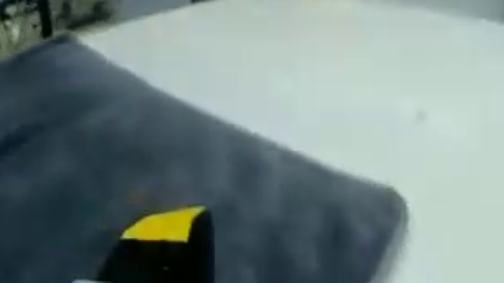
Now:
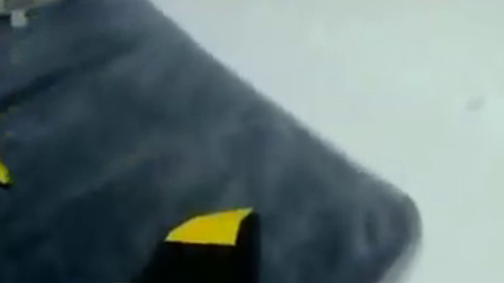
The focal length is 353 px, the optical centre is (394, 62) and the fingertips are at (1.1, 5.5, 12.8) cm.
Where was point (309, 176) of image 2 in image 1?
[303, 186]
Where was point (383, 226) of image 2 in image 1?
[376, 214]
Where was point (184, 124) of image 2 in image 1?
[177, 161]
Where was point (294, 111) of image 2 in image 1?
[271, 137]
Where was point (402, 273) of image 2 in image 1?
[400, 248]
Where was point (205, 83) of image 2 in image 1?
[188, 123]
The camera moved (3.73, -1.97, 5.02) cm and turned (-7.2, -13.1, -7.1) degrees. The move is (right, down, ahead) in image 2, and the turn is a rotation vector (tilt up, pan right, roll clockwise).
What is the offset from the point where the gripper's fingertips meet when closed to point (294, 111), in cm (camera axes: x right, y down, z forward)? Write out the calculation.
In image 1: (271, 137)
Lens distortion: too large to triangulate
Depth by eye ≈ 28.5 cm
Right of the camera ≈ -8.3 cm
Down from the camera ≈ 4.1 cm
From the fingertips = (right, down, depth) − fingertips = (-8.3, 4.1, 28.5) − (1.1, 5.5, 12.8) = (-9.4, -1.4, 15.7) cm
If I closed now, would that point be between the fingertips? no
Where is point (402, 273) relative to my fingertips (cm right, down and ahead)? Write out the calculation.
In image 1: (400, 248)
Lens distortion: too large to triangulate
Depth by eye ≈ 17.0 cm
Right of the camera ≈ 0.4 cm
Down from the camera ≈ 11.7 cm
From the fingertips = (right, down, depth) − fingertips = (0.4, 11.7, 17.0) − (1.1, 5.5, 12.8) = (-0.7, 6.2, 4.2) cm
If I closed now, would that point be between the fingertips? no
